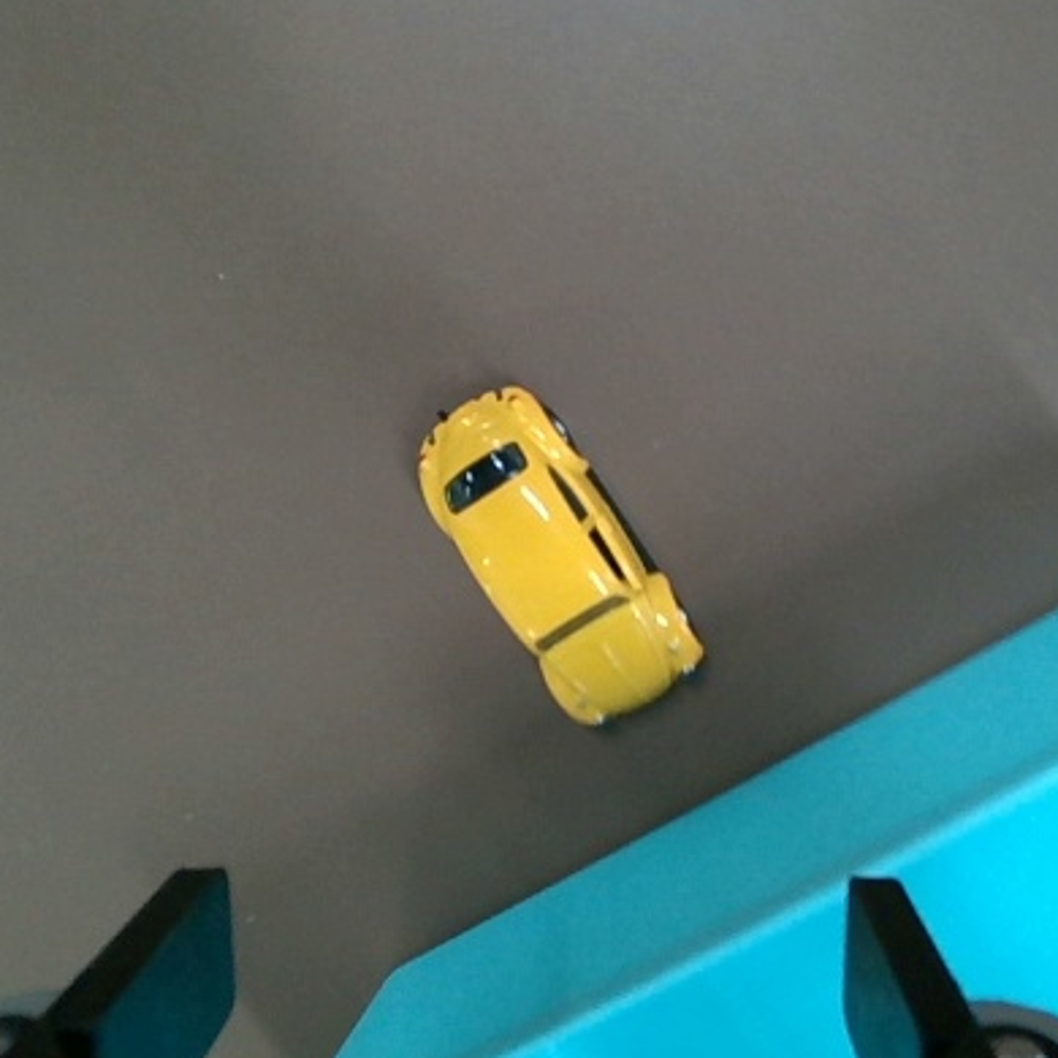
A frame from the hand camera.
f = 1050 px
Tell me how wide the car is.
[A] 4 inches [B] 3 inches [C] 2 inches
C
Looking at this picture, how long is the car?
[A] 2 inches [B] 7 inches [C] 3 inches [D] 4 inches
D
